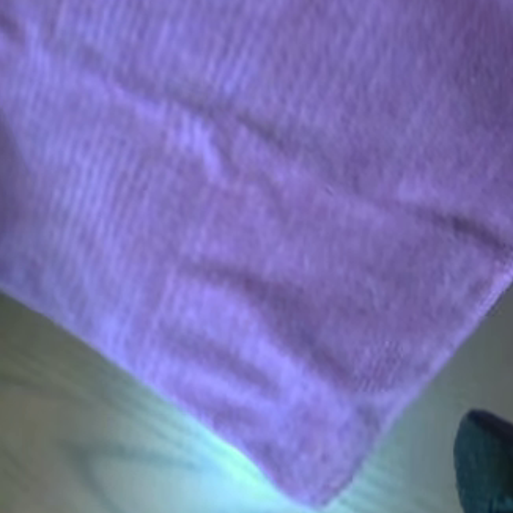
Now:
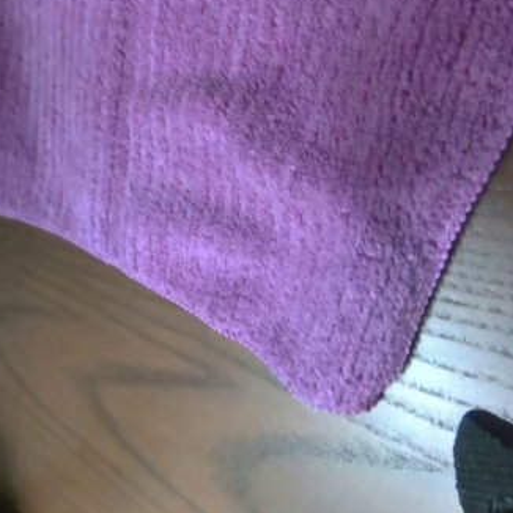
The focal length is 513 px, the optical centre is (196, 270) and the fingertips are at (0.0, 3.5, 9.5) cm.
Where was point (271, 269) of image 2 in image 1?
[270, 409]
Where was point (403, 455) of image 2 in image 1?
out of view
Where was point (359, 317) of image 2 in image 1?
[336, 457]
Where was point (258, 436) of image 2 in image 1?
[241, 512]
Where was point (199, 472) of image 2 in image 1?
out of view
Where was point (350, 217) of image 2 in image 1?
[343, 402]
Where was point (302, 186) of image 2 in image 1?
[313, 374]
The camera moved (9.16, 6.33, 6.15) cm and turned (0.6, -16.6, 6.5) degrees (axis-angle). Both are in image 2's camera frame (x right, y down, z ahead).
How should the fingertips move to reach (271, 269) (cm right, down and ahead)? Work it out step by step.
Same point in image 1: (270, 409)
Lens distortion: small
Without the rotation = (270, 409) rotated by (-0.6, 16.6, -6.5) degrees = (451, 409)
Shift in x = 451 - 271 = 180 px
Pixels from centre = 451 - 196 = 255 px
Depth = (focal length * move right - pixels from centre * move ahead) / shift = (513 * 9.16 - 255 * 6.15) / 180 = (4699.08 - 1568.25) / 180 = 3130.83 / 180 = 17.4 cm
Right of the camera = (x - centre x) * depth / focal length = (271 - 196) * 17.4 / 513 = 2.5 cm
Down from the camera = (y - centre y) * depth / focal length = (269 - 270) * 17.4 / 513 = 0.0 cm
From the fingertips = (right, down, depth) - fingertips = (2.5, 0.0, 17.4) - (0.0, 3.5, 9.5) = (2.5, -3.5, 7.9) cm
Between the fingers? no
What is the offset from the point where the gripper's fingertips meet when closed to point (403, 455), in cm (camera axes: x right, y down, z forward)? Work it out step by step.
Same point in image 1: out of view, so can't triangulate
Estimated depth: about 15.5 cm
Right of the camera = (x - centre x) * depth / focal length = (403 - 196) * 15.5 / 513 = 6.3 cm
Down from the camera = (y - centre y) * depth / focal length = (455 - 270) * 15.5 / 513 = 5.6 cm
From the fingertips = (right, down, depth) - fingertips = (6.3, 5.6, 15.5) - (0.0, 3.5, 9.5) = (6.3, 2.1, 6.0) cm
Between the fingers? no
